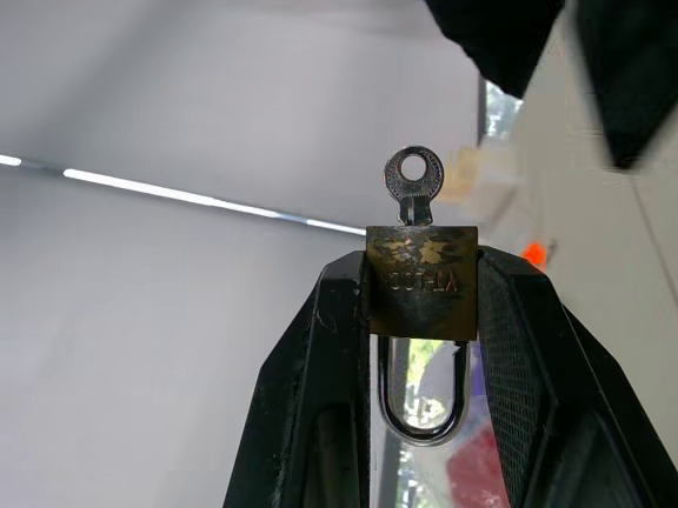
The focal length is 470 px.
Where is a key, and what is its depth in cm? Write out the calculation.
Pixel: (413, 179)
Edges: (386, 185), (441, 185)
Size in pixels = 441 − 386 = 55 px
Actual size ≈ 1.2 cm
Depth = focal length × actual size / size in pixels = 470 × 1.2 / 55 = 10.3 cm
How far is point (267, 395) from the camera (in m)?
0.062
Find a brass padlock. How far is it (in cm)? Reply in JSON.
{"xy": [421, 283], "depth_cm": 9.5}
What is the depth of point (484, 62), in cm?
87.7
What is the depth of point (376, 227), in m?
0.099
